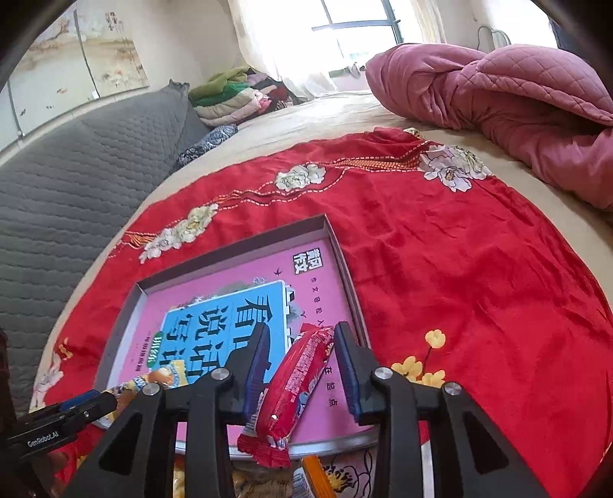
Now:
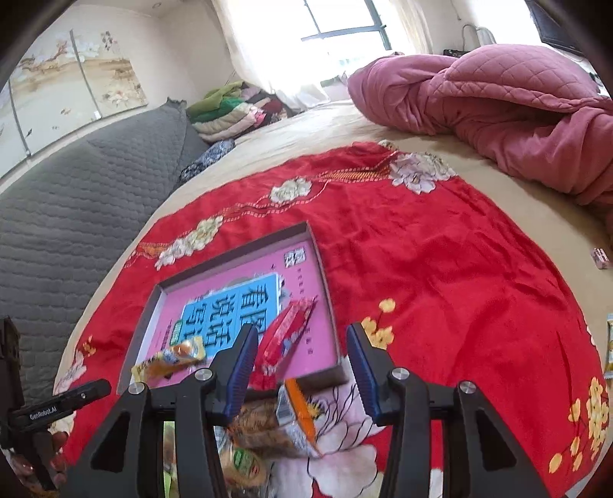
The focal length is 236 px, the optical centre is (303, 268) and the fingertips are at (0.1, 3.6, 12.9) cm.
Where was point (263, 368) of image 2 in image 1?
[271, 439]
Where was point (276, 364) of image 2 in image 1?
[289, 432]
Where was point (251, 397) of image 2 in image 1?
[255, 474]
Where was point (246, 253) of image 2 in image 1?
[245, 251]
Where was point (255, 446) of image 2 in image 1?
out of view
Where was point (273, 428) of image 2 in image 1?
out of view
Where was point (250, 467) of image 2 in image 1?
out of view
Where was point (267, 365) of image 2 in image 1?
[277, 436]
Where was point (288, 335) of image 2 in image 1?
[305, 385]
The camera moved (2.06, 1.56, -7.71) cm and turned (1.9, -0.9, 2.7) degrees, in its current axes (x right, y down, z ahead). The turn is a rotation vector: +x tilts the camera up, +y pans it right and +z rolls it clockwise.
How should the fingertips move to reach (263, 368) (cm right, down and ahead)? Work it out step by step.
Same point in image 1: (271, 439)
Lens distortion: too large to triangulate
Depth by eye ≈ 17.6 cm
Right of the camera ≈ -3.2 cm
Down from the camera ≈ 8.1 cm
Offset = (right, down, depth) - fingertips = (-3.2, 8.1, 17.6) - (0.1, 3.6, 12.9) = (-3.3, 4.5, 4.7) cm
Between the fingers? no
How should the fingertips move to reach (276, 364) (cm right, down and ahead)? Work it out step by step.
Same point in image 1: (289, 432)
Lens distortion: too large to triangulate
Depth by eye ≈ 18.2 cm
Right of the camera ≈ -2.2 cm
Down from the camera ≈ 7.9 cm
Offset = (right, down, depth) - fingertips = (-2.2, 7.9, 18.2) - (0.1, 3.6, 12.9) = (-2.3, 4.3, 5.3) cm
Between the fingers? no
